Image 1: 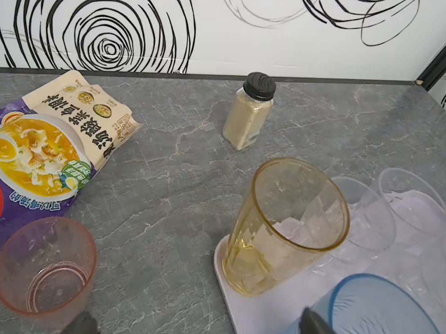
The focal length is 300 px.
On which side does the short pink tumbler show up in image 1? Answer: Left.
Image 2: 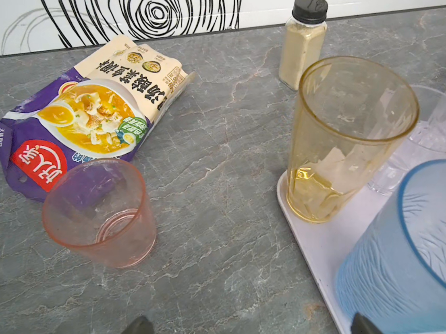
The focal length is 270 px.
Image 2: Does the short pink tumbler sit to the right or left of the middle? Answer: Left.
